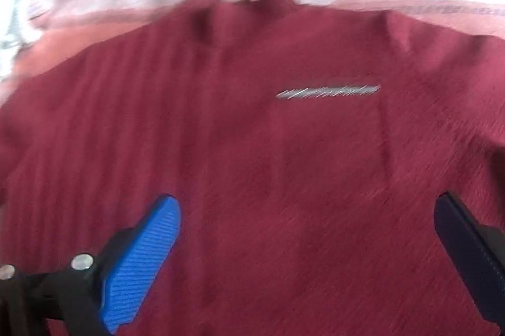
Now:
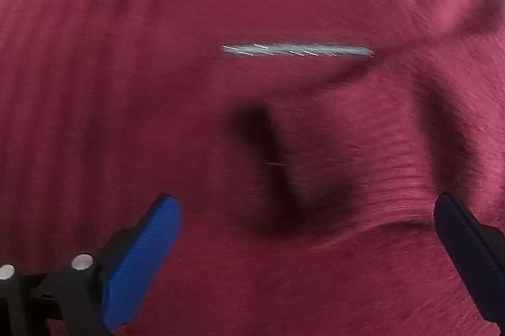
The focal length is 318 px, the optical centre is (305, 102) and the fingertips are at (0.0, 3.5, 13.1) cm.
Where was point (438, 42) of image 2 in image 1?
[428, 78]
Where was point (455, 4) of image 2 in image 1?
[444, 48]
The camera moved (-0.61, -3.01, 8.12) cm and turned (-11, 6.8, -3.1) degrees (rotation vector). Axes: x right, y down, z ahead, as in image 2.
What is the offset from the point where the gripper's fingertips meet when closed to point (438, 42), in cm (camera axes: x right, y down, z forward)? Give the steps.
Same point in image 1: (428, 78)
Lens distortion: large, but it has little effect on this depth
Corrected for the turn = (428, 78) rotated by (11, -6.8, 3.1) degrees = (392, 23)
Parallax in x = 392 − 438 = -46 px
Pixels from centre = 392 − 305 = 87 px
Depth = (focal length × move right − pixels from centre × move ahead) ÷ parallax = (318 × (-0.61) − 87 × 8.12) ÷ (-46) = (-193.98 − 706.44) ÷ (-46) = -900.42 ÷ (-46) = 19.6 cm
Right of the camera ≈ 8.9 cm
Down from the camera ≈ -4.0 cm
From the fingertips = (right, down, depth) − fingertips = (8.9, -4.0, 19.6) − (0.0, 3.5, 13.1) = (8.9, -7.5, 6.5) cm
Is that point where the fingertips would close? no
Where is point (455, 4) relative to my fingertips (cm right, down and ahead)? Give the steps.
Same point in image 1: (444, 48)
Lens distortion: too large to triangulate
Depth by eye ≈ 21.8 cm
Right of the camera ≈ 11.6 cm
Down from the camera ≈ -7.6 cm
From the fingertips = (right, down, depth) − fingertips = (11.6, -7.6, 21.8) − (0.0, 3.5, 13.1) = (11.6, -11.1, 8.7) cm
Is that point where the fingertips would close? no
